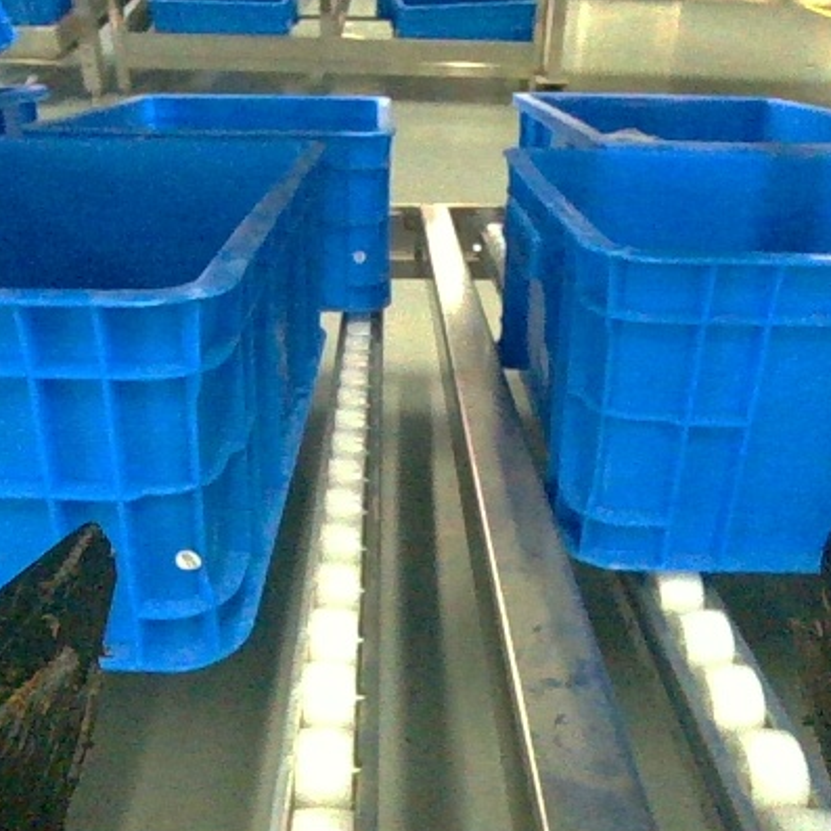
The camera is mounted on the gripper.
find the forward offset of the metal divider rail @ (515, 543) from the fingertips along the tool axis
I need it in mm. 227 millimeters
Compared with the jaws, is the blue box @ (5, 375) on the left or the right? left
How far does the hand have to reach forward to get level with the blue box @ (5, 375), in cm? 17.1 centimeters
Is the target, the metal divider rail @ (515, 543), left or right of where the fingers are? right
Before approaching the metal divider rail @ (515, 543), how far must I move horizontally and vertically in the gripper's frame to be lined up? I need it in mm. 49 millimeters right, 206 millimeters down
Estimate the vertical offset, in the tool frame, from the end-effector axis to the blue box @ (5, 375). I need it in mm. 78 millimeters down
